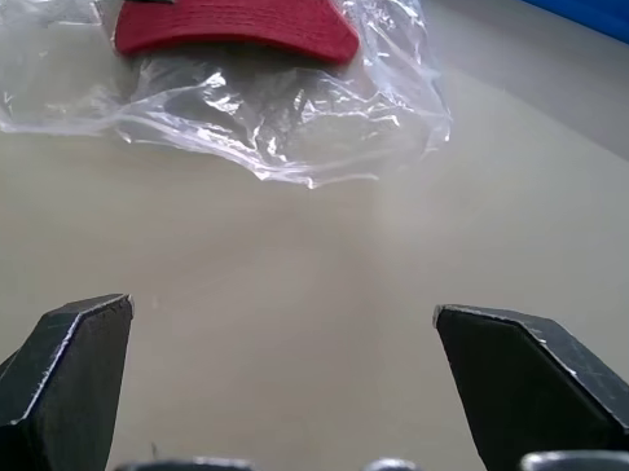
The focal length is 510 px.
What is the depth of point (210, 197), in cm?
21.2
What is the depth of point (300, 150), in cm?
22.8
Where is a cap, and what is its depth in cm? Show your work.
Pixel: (228, 21)
Endpoints: (119, 15), (349, 25)
Apparent size = √((349 - 119)² + (25 - 15)²) = 230 px
Real size ≈ 12.6 cm
Depth = focal length × real size / apparent size = 510 × 12.6 / 230 = 27.9 cm
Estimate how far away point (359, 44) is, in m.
0.27
